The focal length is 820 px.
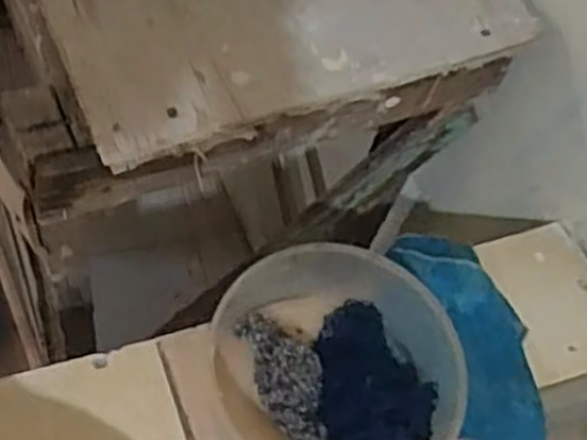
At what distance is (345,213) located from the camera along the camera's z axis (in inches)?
31.32

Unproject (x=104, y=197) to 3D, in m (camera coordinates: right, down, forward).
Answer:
(-0.139, -0.017, 0.592)

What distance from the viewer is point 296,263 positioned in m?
0.59

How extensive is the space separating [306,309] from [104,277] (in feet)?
3.21

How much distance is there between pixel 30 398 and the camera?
22.25 inches

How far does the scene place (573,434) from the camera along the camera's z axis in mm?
669

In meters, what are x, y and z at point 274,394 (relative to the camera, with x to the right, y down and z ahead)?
(-0.014, 0.120, 0.572)

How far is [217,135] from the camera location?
1.839 feet

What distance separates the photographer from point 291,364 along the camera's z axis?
574mm

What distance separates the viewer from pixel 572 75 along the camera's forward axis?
0.67m

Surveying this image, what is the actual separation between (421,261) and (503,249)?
0.09 metres

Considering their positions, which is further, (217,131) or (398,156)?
(398,156)

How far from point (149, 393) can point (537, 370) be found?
0.30 m

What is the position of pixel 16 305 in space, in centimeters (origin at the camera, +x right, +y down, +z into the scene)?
(-39.7, 12.3, 114.5)

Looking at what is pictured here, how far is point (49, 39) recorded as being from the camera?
579 mm

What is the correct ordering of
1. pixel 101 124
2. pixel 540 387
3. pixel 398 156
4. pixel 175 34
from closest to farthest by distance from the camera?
pixel 101 124 < pixel 175 34 < pixel 540 387 < pixel 398 156

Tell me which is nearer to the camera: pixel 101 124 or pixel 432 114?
pixel 101 124

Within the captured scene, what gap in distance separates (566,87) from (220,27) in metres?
0.28

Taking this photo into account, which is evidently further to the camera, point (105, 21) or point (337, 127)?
point (337, 127)

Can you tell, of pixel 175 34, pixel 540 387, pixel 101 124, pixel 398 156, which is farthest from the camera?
pixel 398 156

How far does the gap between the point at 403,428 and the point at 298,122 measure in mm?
229

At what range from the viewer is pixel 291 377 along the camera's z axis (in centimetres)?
57.0

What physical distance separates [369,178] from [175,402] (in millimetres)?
292
